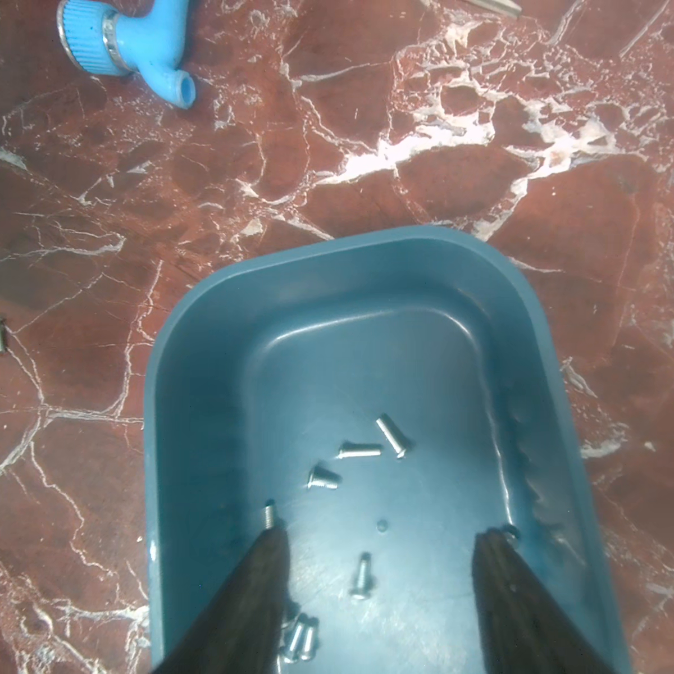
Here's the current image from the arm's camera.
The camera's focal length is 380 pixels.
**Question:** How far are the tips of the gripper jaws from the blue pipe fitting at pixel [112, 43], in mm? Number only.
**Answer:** 315

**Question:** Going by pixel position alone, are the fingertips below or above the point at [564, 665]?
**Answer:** above

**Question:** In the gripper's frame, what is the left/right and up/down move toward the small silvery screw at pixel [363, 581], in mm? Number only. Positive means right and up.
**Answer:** (-9, -106)

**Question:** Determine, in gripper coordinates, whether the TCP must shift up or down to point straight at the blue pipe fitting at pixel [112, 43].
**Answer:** up

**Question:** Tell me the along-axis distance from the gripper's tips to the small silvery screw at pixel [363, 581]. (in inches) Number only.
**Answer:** 2.3

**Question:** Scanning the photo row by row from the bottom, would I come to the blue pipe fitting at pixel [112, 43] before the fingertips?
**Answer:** no

